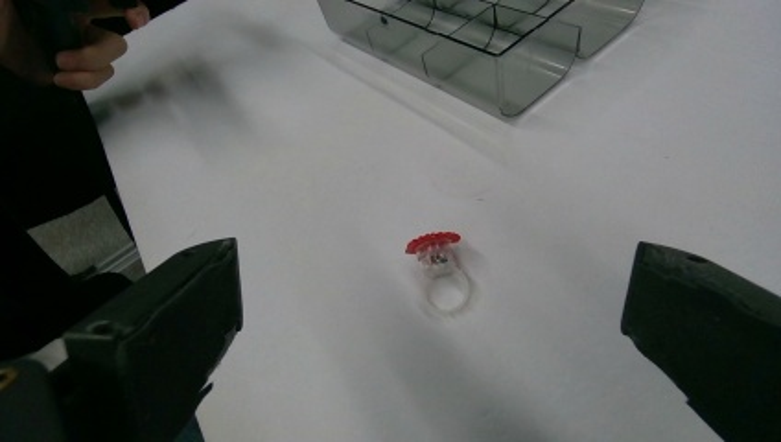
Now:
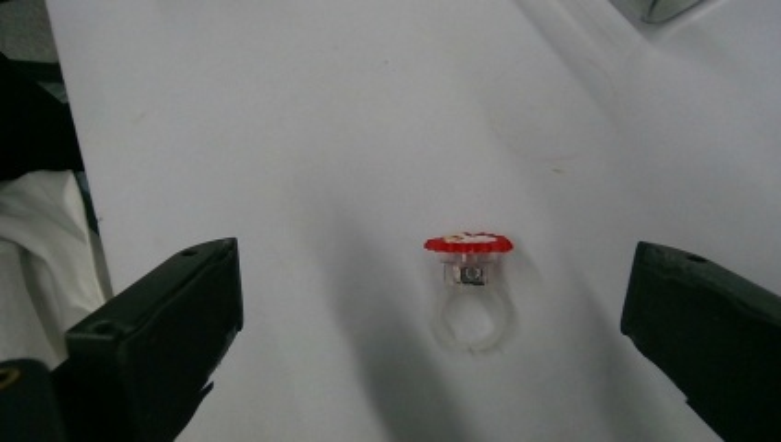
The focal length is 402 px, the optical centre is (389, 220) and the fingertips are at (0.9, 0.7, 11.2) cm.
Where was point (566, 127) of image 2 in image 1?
[479, 176]
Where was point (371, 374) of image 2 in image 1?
[385, 353]
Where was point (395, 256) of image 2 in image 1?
[386, 269]
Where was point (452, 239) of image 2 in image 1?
[421, 237]
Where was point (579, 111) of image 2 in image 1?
[484, 167]
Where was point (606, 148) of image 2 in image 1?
[506, 181]
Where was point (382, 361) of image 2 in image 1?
[390, 340]
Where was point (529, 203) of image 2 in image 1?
[467, 218]
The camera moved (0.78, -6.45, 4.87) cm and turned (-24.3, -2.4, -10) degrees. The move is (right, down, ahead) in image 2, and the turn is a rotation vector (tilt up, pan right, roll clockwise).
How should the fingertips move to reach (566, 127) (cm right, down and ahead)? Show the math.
In image 1: (479, 176)
Lens distortion: small
Without the rotation = (479, 176) rotated by (24.3, 2.4, 10) degrees = (535, 4)
Shift in y = 4 - 127 = -123 px
Pixels from centre = 4 - 220 = -216 px
Depth = (focal length * move down - pixels from centre * move ahead) / shift = (402 * (-6.45) - (-216) * 4.87) / (-123) = (-2592.9 - (-1051.92)) / (-123) = -1540.98 / (-123) = 12.5 cm
Right of the camera = (x - centre x) * depth / focal length = (566 - 389) * 12.5 / 402 = 5.5 cm
Down from the camera = (y - centre y) * depth / focal length = (127 - 220) * 12.5 / 402 = -2.9 cm
From the fingertips = (right, down, depth) - fingertips = (5.5, -2.9, 12.5) - (0.9, 0.7, 11.2) = (4.6, -3.6, 1.3) cm
Is that point where the fingertips would close? no
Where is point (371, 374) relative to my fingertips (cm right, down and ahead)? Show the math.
In image 1: (385, 353)
Lens distortion: small
Without the rotation = (385, 353) rotated by (24.3, 2.4, 10) degrees = (394, 177)
Shift in y = 177 - 374 = -197 px
Pixels from centre = 177 - 220 = -43 px
Depth = (focal length * move down - pixels from centre * move ahead) / shift = (402 * (-6.45) - (-43) * 4.87) / (-197) = (-2592.9 - (-209.41)) / (-197) = -2383.49 / (-197) = 12.1 cm
Right of the camera = (x - centre x) * depth / focal length = (371 - 389) * 12.1 / 402 = -0.5 cm
Down from the camera = (y - centre y) * depth / focal length = (374 - 220) * 12.1 / 402 = 4.6 cm
From the fingertips = (right, down, depth) - fingertips = (-0.5, 4.6, 12.1) - (0.9, 0.7, 11.2) = (-1.4, 3.9, 0.9) cm
Is that point where the fingertips would close? no
